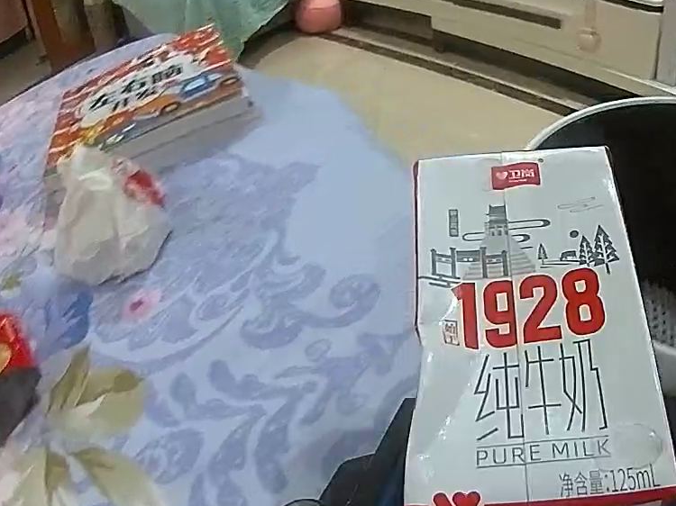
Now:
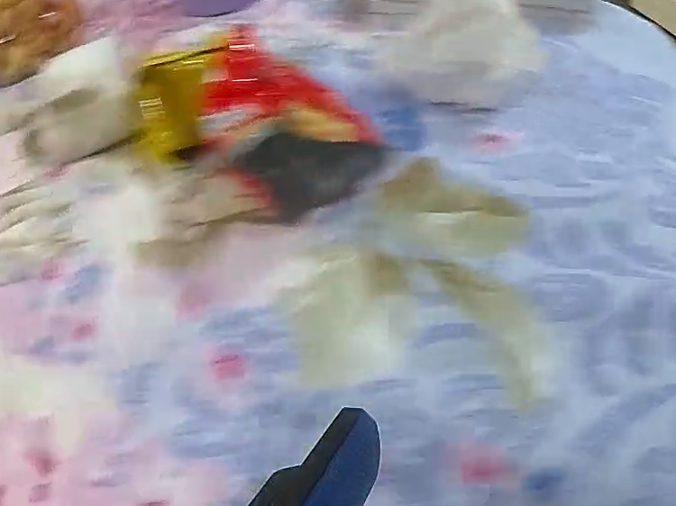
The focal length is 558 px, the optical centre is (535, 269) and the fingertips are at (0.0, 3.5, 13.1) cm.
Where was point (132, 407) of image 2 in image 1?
out of view
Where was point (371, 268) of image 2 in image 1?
[47, 470]
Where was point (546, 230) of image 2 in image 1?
[158, 392]
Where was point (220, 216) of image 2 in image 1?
out of view
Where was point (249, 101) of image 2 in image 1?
out of view
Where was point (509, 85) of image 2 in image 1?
[141, 247]
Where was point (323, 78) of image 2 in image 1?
[11, 300]
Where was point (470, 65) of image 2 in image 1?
[106, 242]
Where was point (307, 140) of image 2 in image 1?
out of view
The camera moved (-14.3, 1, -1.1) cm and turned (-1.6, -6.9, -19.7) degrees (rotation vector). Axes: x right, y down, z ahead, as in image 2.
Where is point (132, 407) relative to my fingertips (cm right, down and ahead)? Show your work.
Match in image 1: out of view, so can't triangulate
Estimated depth ≈ 13.9 cm
Right of the camera ≈ -12.8 cm
Down from the camera ≈ 4.4 cm
From the fingertips = (right, down, depth) − fingertips = (-12.8, 4.4, 13.9) − (0.0, 3.5, 13.1) = (-12.8, 0.9, 0.8) cm
Between the fingers? no
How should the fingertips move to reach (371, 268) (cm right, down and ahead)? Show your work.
Match in image 1: (47, 470)
Lens distortion: too large to triangulate
Estimated depth ≈ 19.0 cm
Right of the camera = (x − centre x) × depth ÷ focal length = (371 − 535) × 19.0 ÷ 558 = -5.6 cm
Down from the camera = (y − centre y) × depth ÷ focal length = (268 − 269) × 19.0 ÷ 558 = 0.0 cm
From the fingertips = (right, down, depth) − fingertips = (-5.6, 0.0, 19.0) − (0.0, 3.5, 13.1) = (-5.6, -3.5, 5.9) cm
Between the fingers? no
